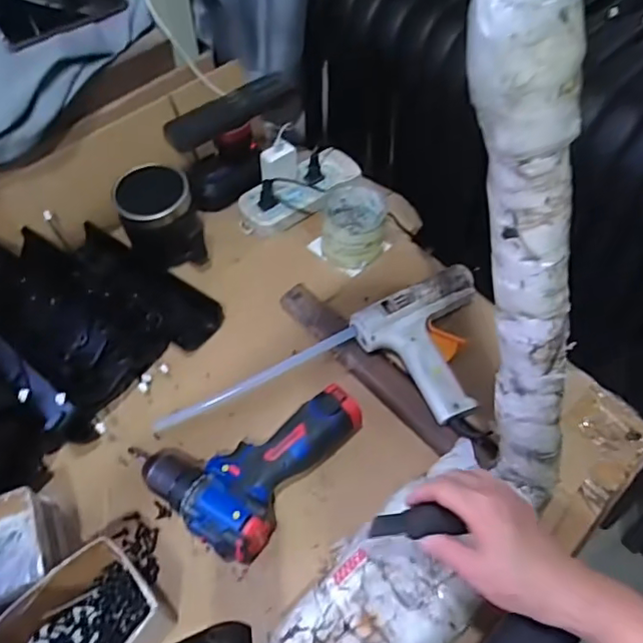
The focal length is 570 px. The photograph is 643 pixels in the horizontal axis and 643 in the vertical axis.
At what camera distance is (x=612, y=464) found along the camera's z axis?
0.622 m

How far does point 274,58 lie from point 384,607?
81.7 centimetres

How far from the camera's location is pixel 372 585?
51.1cm

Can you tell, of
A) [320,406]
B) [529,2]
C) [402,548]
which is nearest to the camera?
[529,2]

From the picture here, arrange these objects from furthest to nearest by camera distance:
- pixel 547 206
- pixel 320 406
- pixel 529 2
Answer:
pixel 320 406 → pixel 547 206 → pixel 529 2

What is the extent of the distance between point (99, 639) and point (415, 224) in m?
0.659

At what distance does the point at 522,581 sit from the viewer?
1.229 ft

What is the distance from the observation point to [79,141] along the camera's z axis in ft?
2.498

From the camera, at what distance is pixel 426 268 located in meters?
0.761

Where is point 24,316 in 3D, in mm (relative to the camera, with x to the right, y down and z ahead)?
(-342, -5, 652)

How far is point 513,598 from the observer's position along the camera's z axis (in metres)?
0.375

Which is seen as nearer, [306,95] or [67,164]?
[67,164]

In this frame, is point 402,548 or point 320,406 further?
point 320,406

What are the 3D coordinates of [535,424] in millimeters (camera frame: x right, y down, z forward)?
(190, 91, 502)

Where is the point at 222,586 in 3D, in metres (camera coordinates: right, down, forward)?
(-0.097, 0.260, 0.555)

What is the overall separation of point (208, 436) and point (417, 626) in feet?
0.950

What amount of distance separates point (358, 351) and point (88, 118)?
476mm

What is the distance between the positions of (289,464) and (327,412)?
6.5cm

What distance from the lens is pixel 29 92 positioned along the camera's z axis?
2.163ft

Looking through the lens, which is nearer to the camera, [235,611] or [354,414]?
[235,611]

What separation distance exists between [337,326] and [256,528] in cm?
26.3

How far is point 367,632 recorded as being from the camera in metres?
0.482

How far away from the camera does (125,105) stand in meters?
0.784
